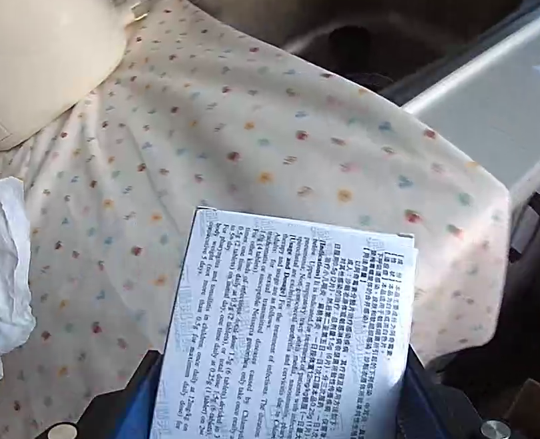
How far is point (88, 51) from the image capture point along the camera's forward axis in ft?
1.15

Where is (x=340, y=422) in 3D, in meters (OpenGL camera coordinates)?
(0.018, -0.051, -0.093)

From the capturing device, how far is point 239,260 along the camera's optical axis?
107 mm

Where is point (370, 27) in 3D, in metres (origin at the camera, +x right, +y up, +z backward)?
(0.140, 0.271, -0.521)

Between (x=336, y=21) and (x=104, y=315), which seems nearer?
(x=104, y=315)

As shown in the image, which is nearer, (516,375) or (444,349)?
(444,349)

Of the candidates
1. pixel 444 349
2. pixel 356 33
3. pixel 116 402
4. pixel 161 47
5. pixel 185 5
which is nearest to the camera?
pixel 116 402

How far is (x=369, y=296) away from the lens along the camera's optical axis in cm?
10.5

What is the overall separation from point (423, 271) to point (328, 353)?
0.391 feet

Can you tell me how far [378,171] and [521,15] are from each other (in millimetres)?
230

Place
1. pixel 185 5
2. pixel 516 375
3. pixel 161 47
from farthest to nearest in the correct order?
1. pixel 516 375
2. pixel 185 5
3. pixel 161 47

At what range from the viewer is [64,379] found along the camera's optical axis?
0.725 feet

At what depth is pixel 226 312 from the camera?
103mm

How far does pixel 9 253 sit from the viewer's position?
151 millimetres

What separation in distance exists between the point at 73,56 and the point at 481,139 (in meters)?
0.35

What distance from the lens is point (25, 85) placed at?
0.33 m

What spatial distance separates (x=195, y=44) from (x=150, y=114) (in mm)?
96

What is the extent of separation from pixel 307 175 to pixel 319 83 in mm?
78

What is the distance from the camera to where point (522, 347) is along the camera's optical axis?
89.2 centimetres

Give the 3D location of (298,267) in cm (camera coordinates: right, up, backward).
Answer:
(0.7, -1.2, -10.7)

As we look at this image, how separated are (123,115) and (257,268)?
0.949 ft

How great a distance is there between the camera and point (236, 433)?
92 mm

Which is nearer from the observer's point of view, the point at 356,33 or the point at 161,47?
the point at 161,47
